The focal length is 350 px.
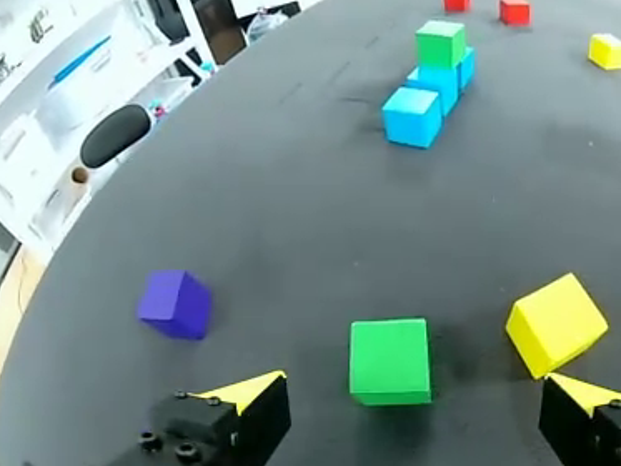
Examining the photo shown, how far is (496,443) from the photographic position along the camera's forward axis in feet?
0.37

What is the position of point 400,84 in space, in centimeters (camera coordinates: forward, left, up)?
(29.1, -7.4, 13.6)

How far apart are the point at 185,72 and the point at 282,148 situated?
6.294ft

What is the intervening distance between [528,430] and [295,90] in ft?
1.11

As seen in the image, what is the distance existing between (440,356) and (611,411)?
0.324ft

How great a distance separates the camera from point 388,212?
8.06 inches

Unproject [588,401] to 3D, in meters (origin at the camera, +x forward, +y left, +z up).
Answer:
(0.058, -0.065, -0.043)

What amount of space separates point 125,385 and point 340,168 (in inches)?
8.25

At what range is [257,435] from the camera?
0.09 meters

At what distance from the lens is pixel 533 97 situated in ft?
0.76

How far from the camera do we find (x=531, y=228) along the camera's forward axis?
165mm

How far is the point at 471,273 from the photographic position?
0.16 metres

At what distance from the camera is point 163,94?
5.084ft

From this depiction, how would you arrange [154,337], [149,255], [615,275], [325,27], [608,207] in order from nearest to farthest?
[615,275], [608,207], [154,337], [149,255], [325,27]

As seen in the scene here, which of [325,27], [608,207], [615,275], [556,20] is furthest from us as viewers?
[325,27]

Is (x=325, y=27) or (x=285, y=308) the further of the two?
(x=325, y=27)

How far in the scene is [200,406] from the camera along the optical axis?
0.08 m

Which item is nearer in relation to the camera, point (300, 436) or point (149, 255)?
point (300, 436)

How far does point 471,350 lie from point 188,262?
0.617 ft

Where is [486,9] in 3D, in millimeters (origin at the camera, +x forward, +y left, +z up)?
(376, -221, 326)

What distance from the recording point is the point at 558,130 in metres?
0.20

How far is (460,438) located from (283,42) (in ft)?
1.64
